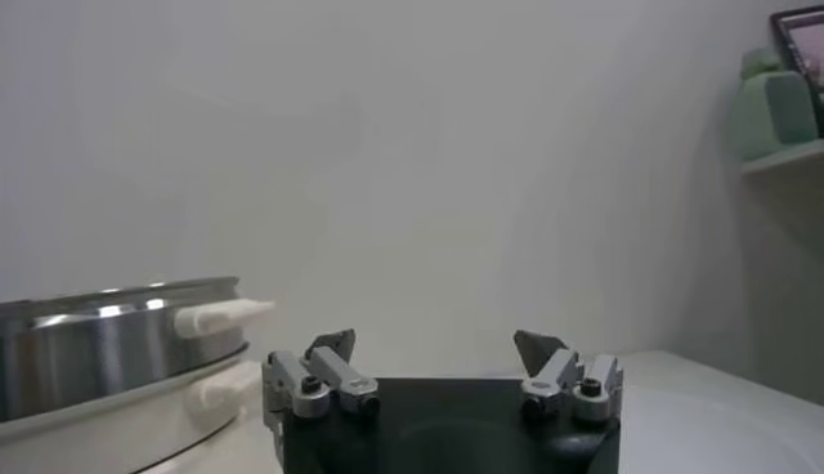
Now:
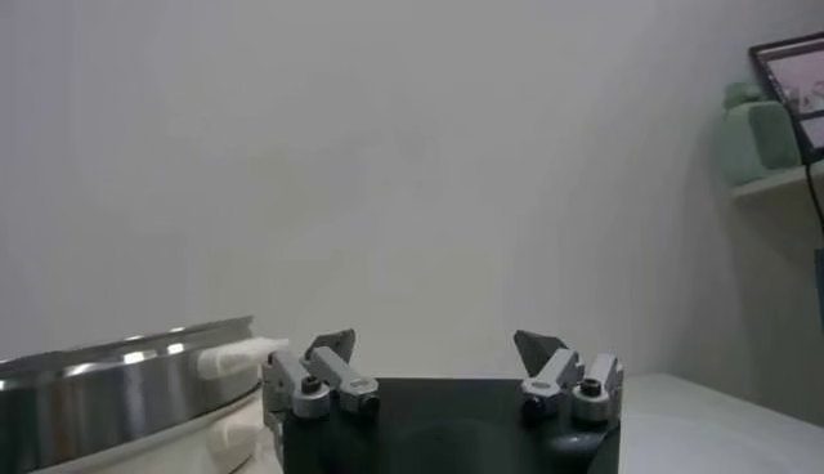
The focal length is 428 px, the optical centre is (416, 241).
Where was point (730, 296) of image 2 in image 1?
[735, 275]
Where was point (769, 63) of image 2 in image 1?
[790, 31]
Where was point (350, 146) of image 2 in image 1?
[348, 112]
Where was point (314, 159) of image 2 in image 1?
[311, 124]
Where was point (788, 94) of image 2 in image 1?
[809, 65]
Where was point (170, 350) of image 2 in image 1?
[149, 306]
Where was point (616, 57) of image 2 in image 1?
[627, 23]
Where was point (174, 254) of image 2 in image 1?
[168, 220]
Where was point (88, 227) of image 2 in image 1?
[80, 191]
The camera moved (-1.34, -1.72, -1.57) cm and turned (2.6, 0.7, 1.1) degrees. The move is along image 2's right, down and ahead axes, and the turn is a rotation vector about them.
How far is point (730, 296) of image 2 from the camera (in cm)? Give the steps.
Same point in image 1: (735, 275)
Lens distortion: small
Without the rotation = (735, 275) rotated by (-2.6, -0.7, -1.1) degrees = (729, 288)
Shift in y = 288 - 296 = -8 px, too small to triangulate
Depth by eye ≈ 75.8 cm
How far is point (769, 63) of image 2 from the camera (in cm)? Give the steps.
Same point in image 1: (790, 31)
Lens distortion: small
Without the rotation = (790, 31) rotated by (-2.6, -0.7, -1.1) degrees = (769, 50)
Shift in y = 50 - 63 = -13 px
Pixels from centre = 50 - 241 = -191 px
Depth = (focal length * move down - pixels from centre * move ahead) / shift = (428 * (-1.72) - (-191) * (-1.57)) / (-13) = (-736.16 - 299.87) / (-13) = -1036.03 / (-13) = 79.7 cm
